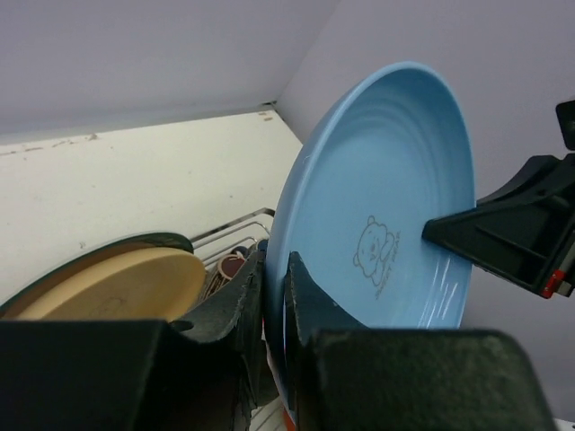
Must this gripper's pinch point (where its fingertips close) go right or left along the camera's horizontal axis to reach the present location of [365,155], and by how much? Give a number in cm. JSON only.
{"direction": "right", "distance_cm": 4.7}

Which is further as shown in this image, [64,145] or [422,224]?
[64,145]

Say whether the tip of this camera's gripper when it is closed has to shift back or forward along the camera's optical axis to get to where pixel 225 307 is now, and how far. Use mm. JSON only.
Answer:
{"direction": "back", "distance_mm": 60}

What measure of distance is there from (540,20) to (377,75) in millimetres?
606

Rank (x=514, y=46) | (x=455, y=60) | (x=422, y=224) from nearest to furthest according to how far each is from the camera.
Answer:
(x=422, y=224) < (x=514, y=46) < (x=455, y=60)

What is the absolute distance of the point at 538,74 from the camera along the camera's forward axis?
0.588 meters

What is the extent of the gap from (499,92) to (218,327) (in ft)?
2.376

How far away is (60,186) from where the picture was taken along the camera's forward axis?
477mm

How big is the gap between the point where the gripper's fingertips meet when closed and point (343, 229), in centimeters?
5.7

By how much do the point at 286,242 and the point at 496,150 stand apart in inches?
26.56

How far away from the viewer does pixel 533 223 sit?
241mm

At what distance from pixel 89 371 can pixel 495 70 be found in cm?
75.9

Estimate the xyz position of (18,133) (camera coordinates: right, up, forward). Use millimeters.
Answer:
(-389, 120, 489)

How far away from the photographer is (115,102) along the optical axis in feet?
1.907

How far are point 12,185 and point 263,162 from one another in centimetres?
42.5

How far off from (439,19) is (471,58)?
9.7cm

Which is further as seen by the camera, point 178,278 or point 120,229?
point 120,229

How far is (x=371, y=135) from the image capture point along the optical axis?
0.621 ft

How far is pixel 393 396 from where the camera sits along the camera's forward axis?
30 mm

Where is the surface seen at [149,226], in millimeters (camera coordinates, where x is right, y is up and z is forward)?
(-211, -12, 513)

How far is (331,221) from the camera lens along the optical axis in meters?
0.180

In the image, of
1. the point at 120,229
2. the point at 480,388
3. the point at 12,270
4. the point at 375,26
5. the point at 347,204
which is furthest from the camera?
the point at 375,26

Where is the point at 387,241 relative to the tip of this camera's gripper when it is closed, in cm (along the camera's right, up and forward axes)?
(6.8, 0.9, 7.5)

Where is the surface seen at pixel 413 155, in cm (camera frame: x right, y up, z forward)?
(7.6, 4.0, 22.2)

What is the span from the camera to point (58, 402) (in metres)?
0.030

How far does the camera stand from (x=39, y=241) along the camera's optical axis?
424mm

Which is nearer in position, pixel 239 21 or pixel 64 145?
pixel 64 145
